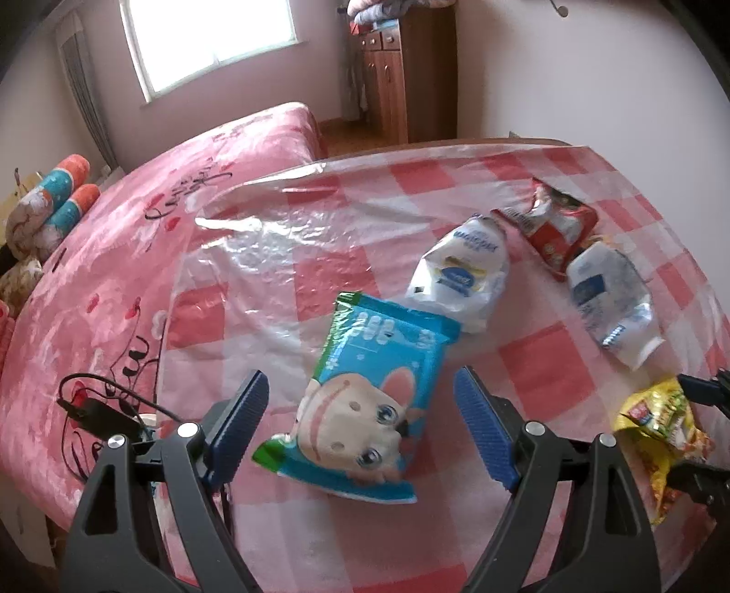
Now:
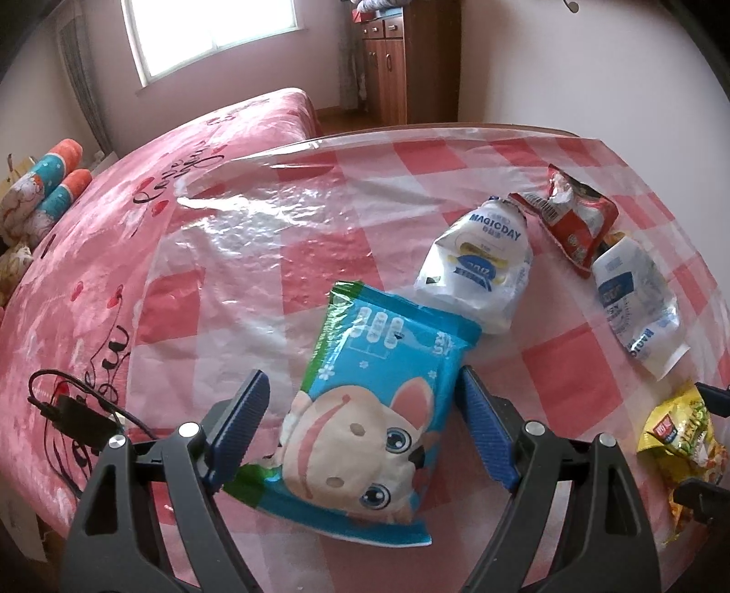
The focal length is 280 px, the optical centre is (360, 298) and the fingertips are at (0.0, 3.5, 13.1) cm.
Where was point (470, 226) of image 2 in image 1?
[453, 241]
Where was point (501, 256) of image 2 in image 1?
[480, 266]
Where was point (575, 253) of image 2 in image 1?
[551, 260]
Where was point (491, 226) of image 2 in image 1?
[471, 241]
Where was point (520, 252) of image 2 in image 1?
[497, 262]
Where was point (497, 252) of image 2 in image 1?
[476, 263]
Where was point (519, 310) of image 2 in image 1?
[495, 312]
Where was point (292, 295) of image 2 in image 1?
[304, 305]
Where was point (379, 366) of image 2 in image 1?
[372, 358]
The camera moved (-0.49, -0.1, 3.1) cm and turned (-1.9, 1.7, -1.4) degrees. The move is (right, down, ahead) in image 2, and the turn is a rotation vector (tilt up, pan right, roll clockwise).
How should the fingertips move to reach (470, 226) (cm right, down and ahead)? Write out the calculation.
Same point in image 1: (453, 241)
Lens distortion: too large to triangulate
Depth ≈ 14.8 cm
Right of the camera ≈ 6.3 cm
Down from the camera ≈ -4.1 cm
From the fingertips = (right, down, depth) - fingertips = (6.3, -4.1, 14.8) - (0.0, 3.5, 13.1) = (6.3, -7.6, 1.7) cm
Between the fingers? no
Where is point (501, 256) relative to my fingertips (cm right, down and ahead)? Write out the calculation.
Same point in image 1: (480, 266)
Lens distortion: too large to triangulate
Depth ≈ 14.0 cm
Right of the camera ≈ 7.8 cm
Down from the camera ≈ -2.3 cm
From the fingertips = (right, down, depth) - fingertips = (7.8, -2.3, 14.0) - (0.0, 3.5, 13.1) = (7.8, -5.8, 0.9) cm
Between the fingers? no
